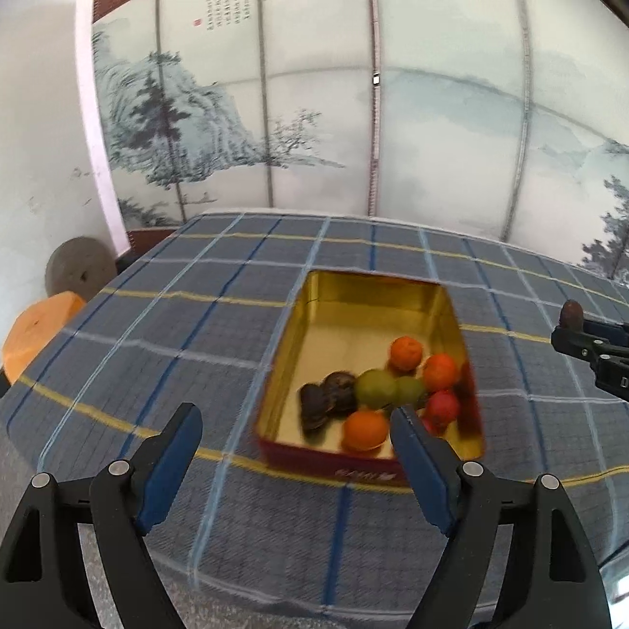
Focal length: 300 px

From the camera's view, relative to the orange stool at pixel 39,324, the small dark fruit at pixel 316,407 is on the right.
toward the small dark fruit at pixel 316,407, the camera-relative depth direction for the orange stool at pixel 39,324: closer
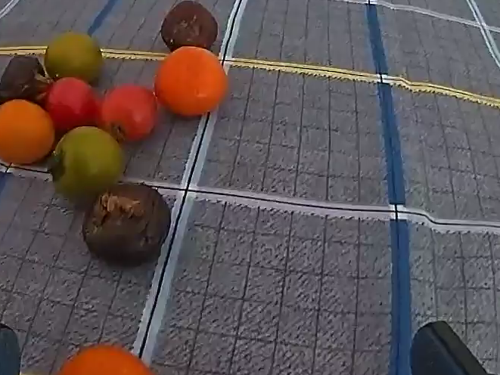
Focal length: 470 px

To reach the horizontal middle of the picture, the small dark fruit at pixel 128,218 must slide right.
